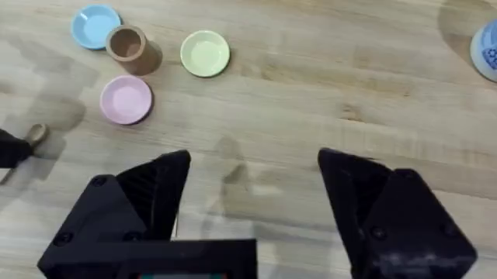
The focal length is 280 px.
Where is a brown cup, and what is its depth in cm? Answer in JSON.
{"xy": [144, 63], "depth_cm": 43.2}
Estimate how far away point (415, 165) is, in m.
0.45
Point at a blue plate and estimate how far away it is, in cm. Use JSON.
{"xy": [95, 20], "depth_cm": 47.1}
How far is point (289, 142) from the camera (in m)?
0.45
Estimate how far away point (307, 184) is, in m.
0.44
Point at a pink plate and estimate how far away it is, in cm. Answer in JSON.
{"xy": [126, 94], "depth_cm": 45.2}
